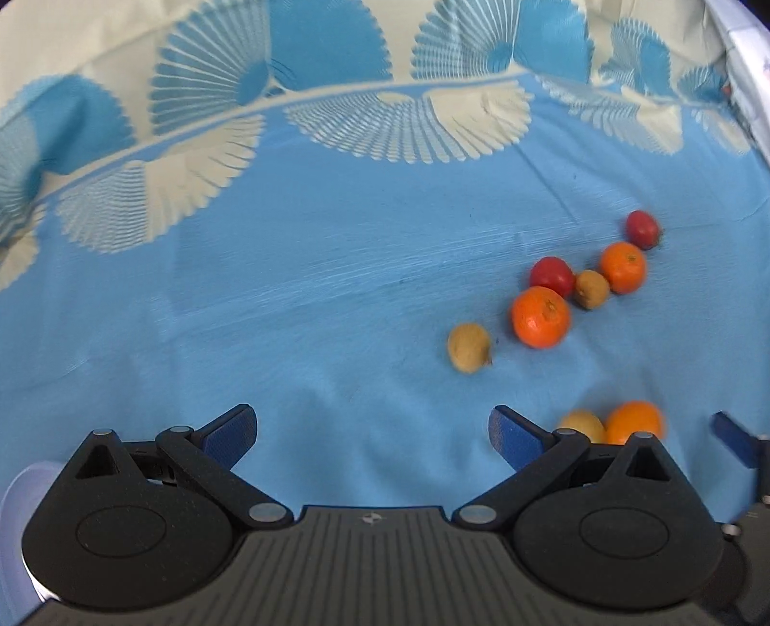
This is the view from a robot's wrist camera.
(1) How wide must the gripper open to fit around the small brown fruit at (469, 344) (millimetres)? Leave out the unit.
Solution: 25
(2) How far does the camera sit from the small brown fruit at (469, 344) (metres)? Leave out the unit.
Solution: 0.192
